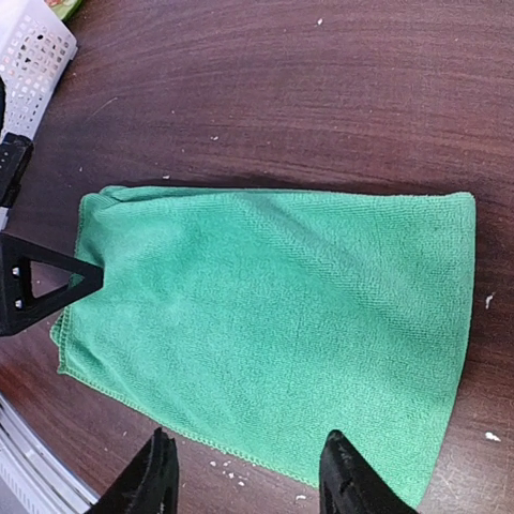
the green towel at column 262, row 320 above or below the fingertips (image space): Above.
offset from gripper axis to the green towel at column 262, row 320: 1 cm right / 2 cm down.
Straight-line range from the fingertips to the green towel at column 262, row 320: 10 cm.
